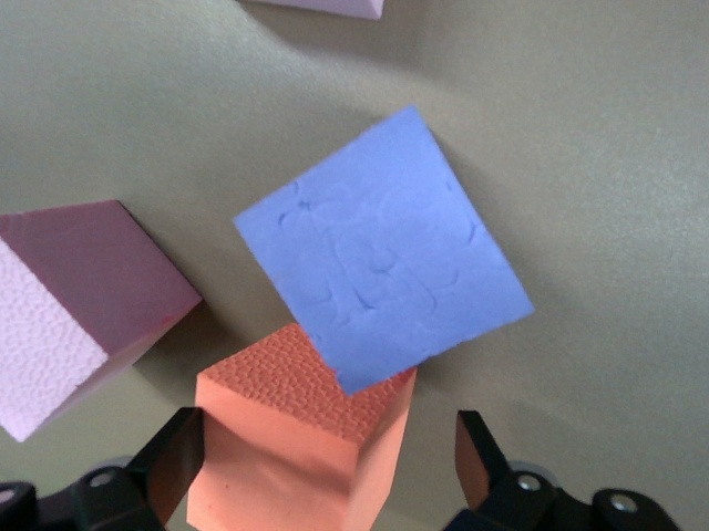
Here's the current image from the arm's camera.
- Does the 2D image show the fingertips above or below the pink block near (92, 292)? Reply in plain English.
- In the 2D image, the fingertips are below the pink block near (92, 292).
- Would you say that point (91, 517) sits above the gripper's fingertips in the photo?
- No.
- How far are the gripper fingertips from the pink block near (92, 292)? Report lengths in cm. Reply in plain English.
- From the fingertips, the distance to the pink block near (92, 292) comes to 10.0 cm.
